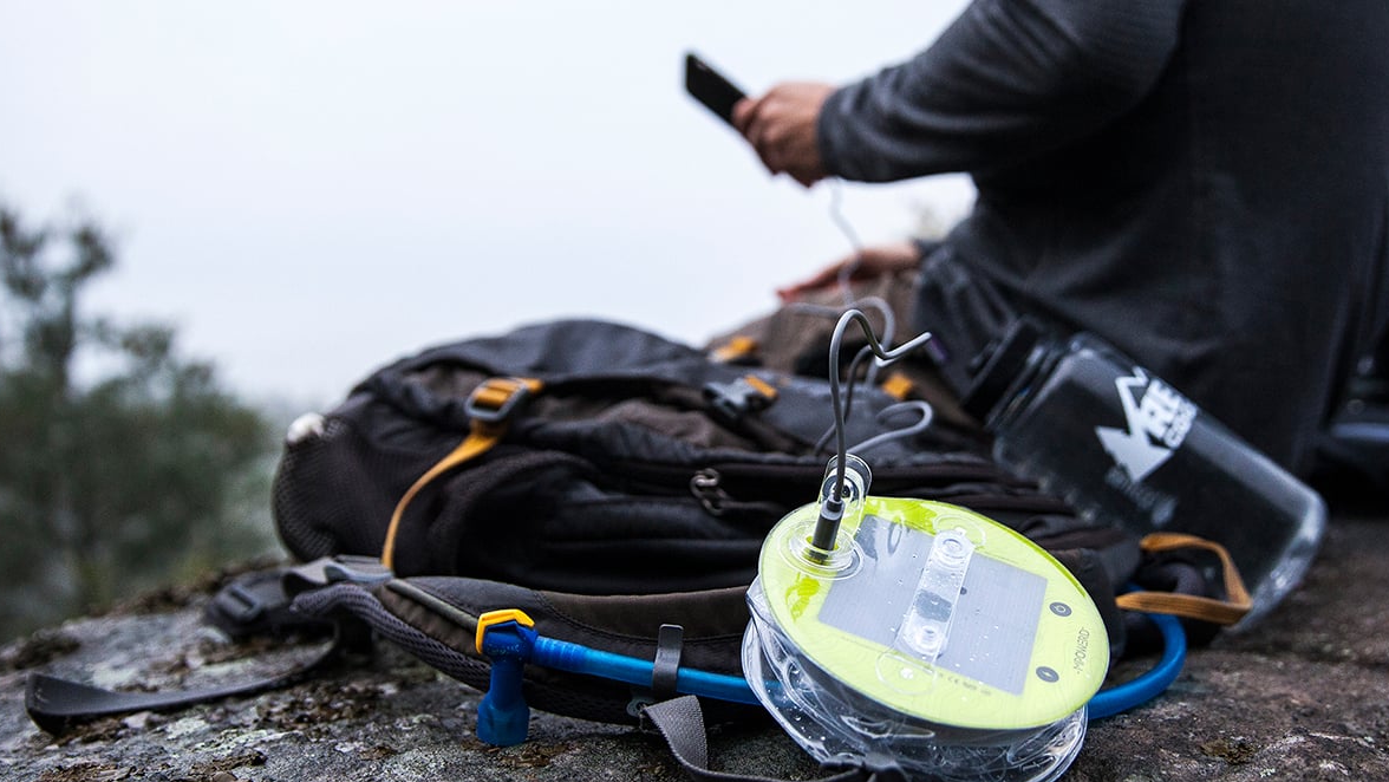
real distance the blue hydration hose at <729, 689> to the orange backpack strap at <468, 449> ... 18.5 cm
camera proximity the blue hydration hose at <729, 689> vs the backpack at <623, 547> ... the blue hydration hose
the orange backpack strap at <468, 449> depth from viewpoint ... 51.3 cm
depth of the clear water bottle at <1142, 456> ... 55.5 cm
